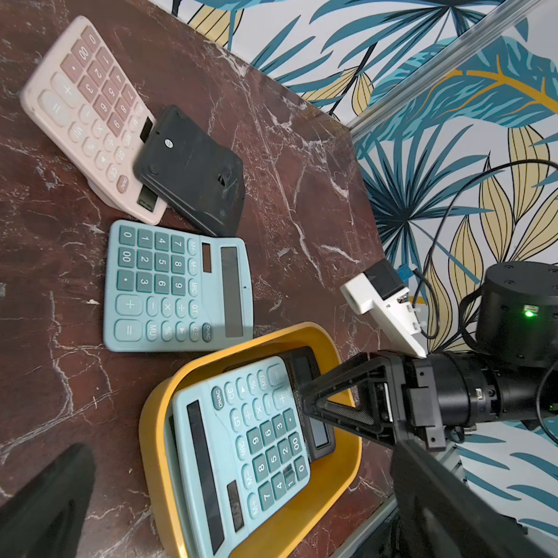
(1) Would a small leftward shift of the gripper, as seen by the wrist camera, take it toward or away from the pink calculator?
Solution: toward
(2) Using clock directions with 12 straight ahead, is the pink calculator nearer 9 o'clock or 3 o'clock for someone behind the camera facing the same way?
Solution: 9 o'clock
